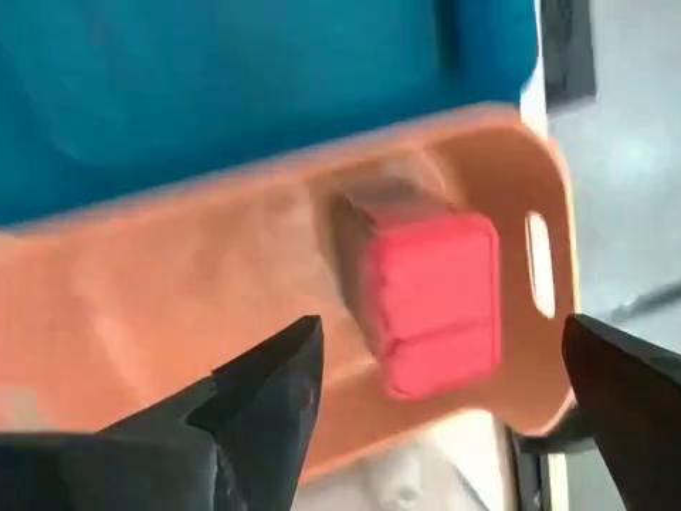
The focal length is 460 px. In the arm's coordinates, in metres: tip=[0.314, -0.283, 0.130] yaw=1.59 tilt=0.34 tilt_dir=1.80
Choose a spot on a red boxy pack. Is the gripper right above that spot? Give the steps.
Red boxy pack: pixel (429, 303)
Going straight down, the gripper lands at: (390, 277)
Error right in the image ≈ 0.014 m
Error up in the image ≈ -0.010 m
Image right, in the arm's axes = (cos(yaw), sin(yaw)) = (cos(1.59), sin(1.59)) = (-0.019, 1.000)
Image up, in the arm's axes = (-sin(yaw), cos(yaw)) = (-1.000, -0.019)
Move = error right × image right + error up × image up = 0.014 × (-0.019, 1.000) + (-0.010) × (-1.000, -0.019) = (0.010, 0.014) m
Target = tip + move = (0.314, -0.283) + (0.010, 0.014) = (0.324, -0.269) m
Distance to move = √(0.010² + 0.014²) = 0.017 m
Lined up (within 0.02 m)? 0.017 < 0.02, so yes
